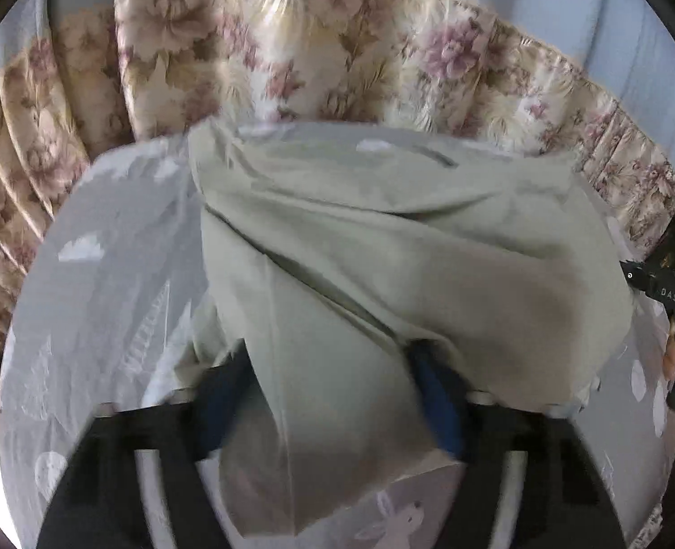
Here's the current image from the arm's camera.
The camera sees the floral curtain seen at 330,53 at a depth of 0.284 metres.
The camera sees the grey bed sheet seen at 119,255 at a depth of 0.190 metres.
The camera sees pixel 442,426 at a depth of 0.078 metres.
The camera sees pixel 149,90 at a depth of 0.262 metres.
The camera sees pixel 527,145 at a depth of 0.438 metres.
